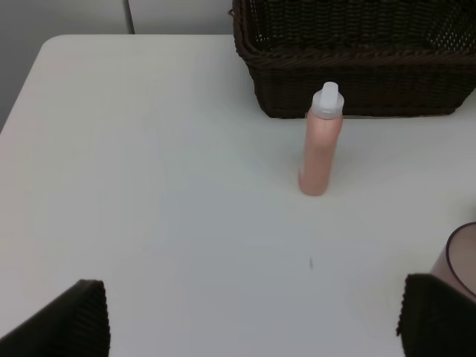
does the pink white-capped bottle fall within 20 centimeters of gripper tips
No.
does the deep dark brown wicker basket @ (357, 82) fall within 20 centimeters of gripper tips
No.
